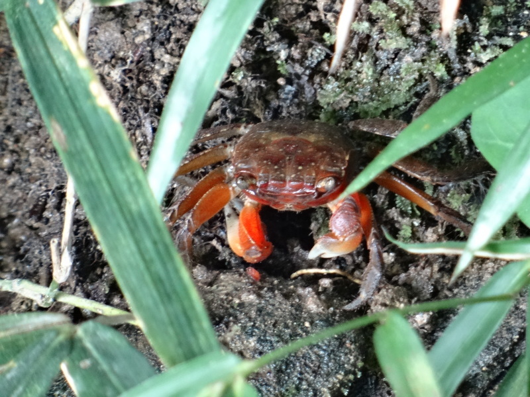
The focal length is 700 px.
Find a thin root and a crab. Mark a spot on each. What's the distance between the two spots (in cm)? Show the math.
Thin root: pixel (325, 272), depth ≈ 16.8 cm
Crab: pixel (294, 186), depth ≈ 16.1 cm
Difference across the image ≈ 2.2 cm
Depth difference = 16.8 − 16.1 = 0.7 cm
Straight-line distance = √(difference across the image² + depth difference²) = √(2.2² + 0.7²) = 2.3 cm
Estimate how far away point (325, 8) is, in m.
0.171
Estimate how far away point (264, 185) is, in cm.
16.3
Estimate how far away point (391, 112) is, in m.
0.176
